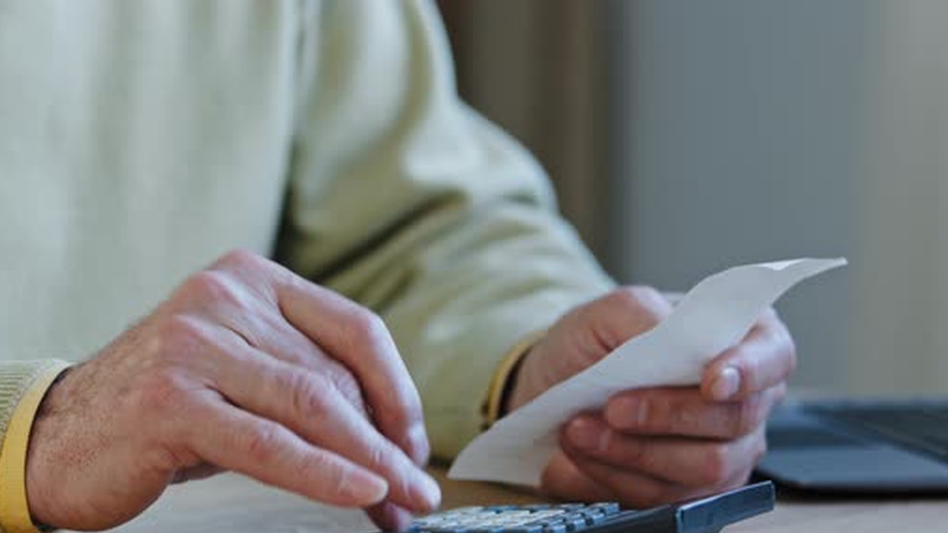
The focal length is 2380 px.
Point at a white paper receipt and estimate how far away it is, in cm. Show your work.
Position in the image: (637, 368)
Edges: (453, 477), (843, 259)
Size in pixels = √((843 − 453)² + (477 − 259)²) = 447 px
Actual size ≈ 19.1 cm
Distance from the camera = focal length × actual size ÷ size in pixels = 2380 × 19.1 ÷ 447 = 101.7 cm
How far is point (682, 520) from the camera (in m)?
0.837
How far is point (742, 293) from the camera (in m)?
0.956
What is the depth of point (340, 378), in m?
0.923
